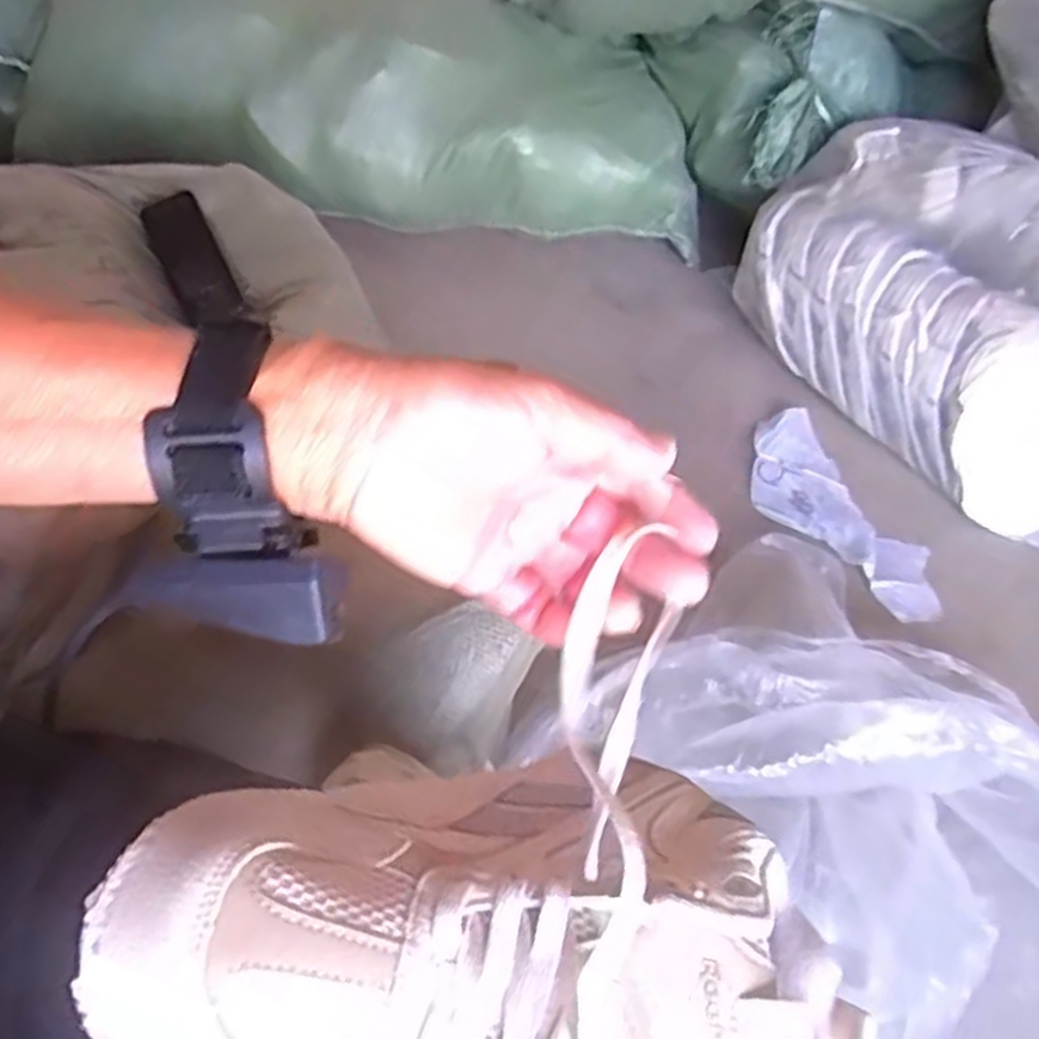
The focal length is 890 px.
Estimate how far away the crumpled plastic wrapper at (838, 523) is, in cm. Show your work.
Edge pixels: (759, 423), (932, 621)
Real span: about 28.5 cm
Span in pixels = sqrt((932 - 759)^2 + (621 - 423)^2) = 263 px
Distance from the camera = focal length * real span / span in pixels = 890 * 28.5 / 263 = 96.4 cm
